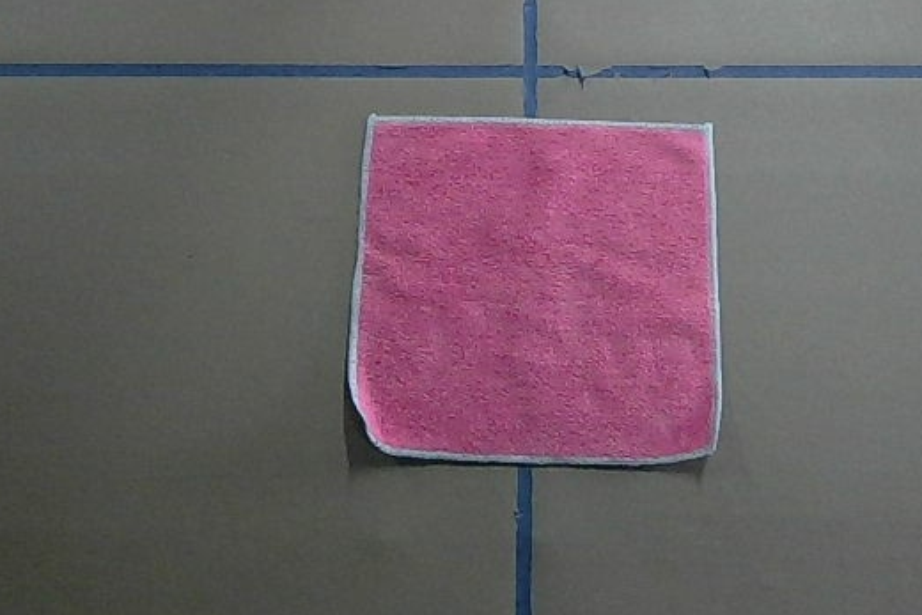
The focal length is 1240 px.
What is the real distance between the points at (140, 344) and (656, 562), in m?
0.366
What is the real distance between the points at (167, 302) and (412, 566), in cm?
24.2
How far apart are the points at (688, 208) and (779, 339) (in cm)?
10.9
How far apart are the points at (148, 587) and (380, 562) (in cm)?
14.3
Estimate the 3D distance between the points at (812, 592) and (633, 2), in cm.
43.2
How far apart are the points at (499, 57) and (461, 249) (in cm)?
14.9
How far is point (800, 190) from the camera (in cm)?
86.4
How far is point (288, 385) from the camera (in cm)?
81.6
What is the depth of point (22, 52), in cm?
89.6
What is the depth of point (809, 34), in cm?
90.8
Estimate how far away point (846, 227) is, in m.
0.855
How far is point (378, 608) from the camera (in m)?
0.763
